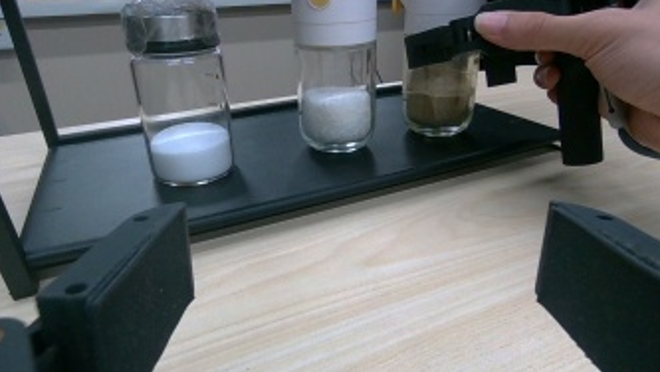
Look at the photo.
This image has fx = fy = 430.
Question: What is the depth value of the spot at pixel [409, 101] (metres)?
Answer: 0.352 m.

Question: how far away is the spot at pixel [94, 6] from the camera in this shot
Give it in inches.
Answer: It's roughly 53.5 in from the lens.

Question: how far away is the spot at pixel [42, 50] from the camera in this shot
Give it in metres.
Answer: About 1.359 m.

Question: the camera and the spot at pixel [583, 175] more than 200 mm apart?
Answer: yes

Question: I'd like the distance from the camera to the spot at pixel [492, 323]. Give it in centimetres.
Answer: Roughly 18.1 cm.

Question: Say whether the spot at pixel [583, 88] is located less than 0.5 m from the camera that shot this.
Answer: yes

